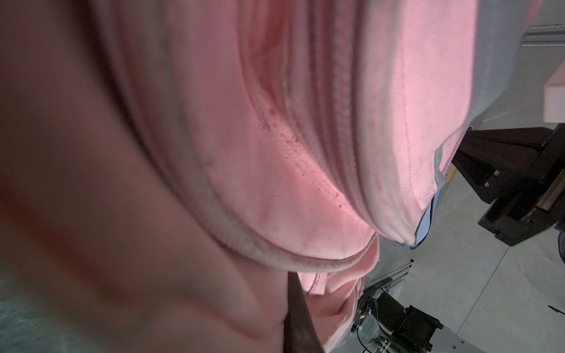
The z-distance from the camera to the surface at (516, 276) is 0.593 meters.
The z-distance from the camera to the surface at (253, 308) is 0.070 meters.
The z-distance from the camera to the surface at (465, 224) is 0.674 meters.
